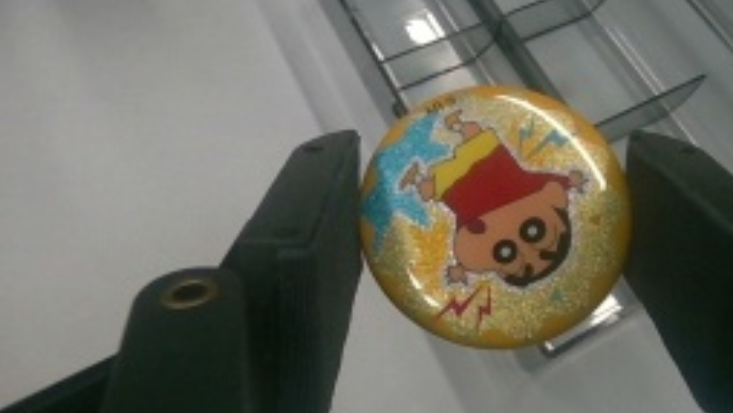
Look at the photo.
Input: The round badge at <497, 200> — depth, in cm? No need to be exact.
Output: 8 centimetres
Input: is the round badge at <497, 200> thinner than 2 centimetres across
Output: No
